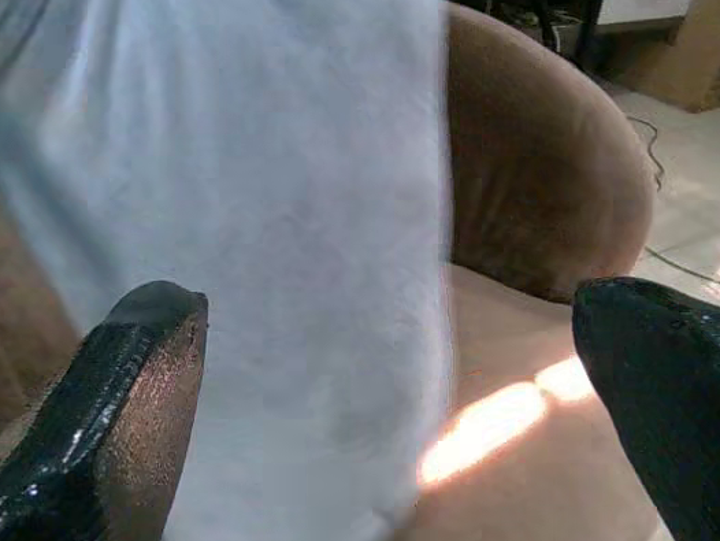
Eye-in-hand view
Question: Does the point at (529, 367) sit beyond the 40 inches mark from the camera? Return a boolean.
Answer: False

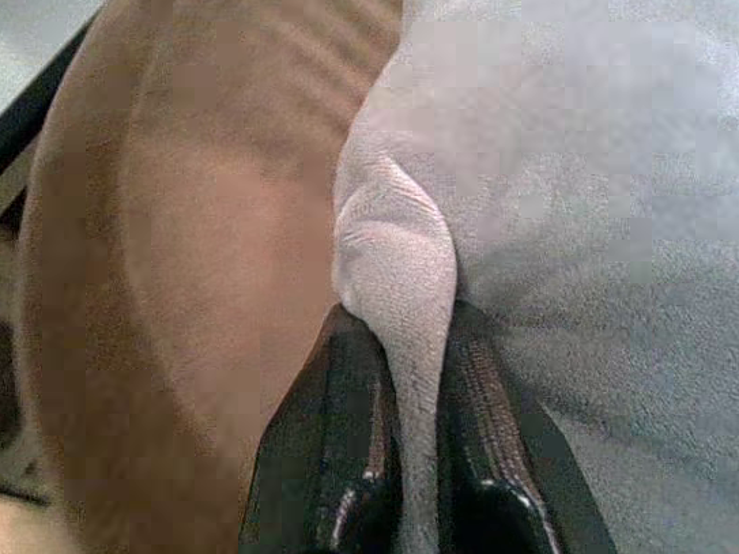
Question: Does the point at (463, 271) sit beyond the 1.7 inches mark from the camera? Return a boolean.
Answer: True

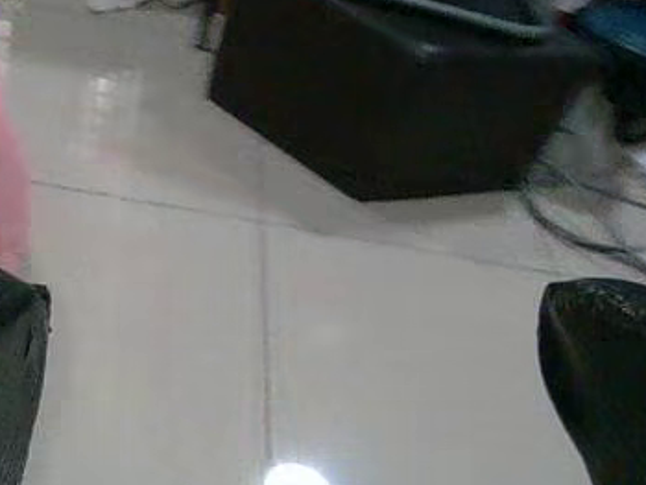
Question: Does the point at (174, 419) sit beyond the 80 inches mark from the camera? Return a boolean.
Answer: False

